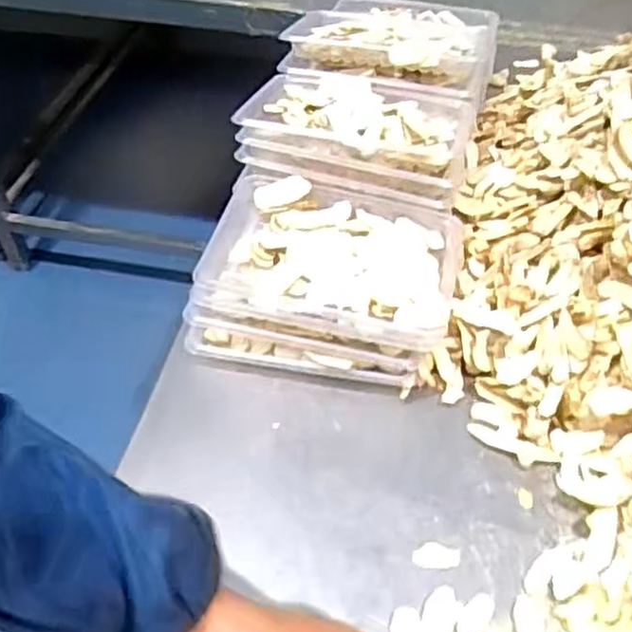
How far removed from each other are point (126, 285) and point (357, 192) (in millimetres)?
1212

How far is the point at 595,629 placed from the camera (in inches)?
20.08

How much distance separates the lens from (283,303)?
606mm

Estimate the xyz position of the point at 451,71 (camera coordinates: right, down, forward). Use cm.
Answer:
(13.9, -25.0, 73.2)

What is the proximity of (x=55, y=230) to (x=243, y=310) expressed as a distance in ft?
3.875

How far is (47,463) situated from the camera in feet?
1.161

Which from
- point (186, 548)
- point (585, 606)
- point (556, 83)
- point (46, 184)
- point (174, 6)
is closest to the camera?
point (186, 548)

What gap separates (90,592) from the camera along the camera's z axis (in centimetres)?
35.1

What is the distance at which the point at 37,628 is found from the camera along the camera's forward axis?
0.384 metres

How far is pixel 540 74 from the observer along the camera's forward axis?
890 mm

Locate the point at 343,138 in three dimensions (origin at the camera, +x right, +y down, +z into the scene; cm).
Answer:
(2.5, -16.3, 65.9)

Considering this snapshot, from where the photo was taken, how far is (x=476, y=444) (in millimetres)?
613

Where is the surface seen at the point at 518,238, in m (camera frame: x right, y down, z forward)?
(0.184, -0.071, 0.659)

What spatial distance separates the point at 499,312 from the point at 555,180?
0.145 meters

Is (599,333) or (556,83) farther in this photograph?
(556,83)

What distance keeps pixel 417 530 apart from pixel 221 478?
158 millimetres

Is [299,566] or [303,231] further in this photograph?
[303,231]

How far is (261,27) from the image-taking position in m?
1.160

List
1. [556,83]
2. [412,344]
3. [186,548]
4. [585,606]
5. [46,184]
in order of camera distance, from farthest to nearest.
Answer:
1. [46,184]
2. [556,83]
3. [412,344]
4. [585,606]
5. [186,548]

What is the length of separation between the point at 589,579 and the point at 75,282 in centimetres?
150.8

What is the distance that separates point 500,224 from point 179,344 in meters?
0.317

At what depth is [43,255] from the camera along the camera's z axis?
69.53 inches

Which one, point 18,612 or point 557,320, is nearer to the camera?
point 18,612
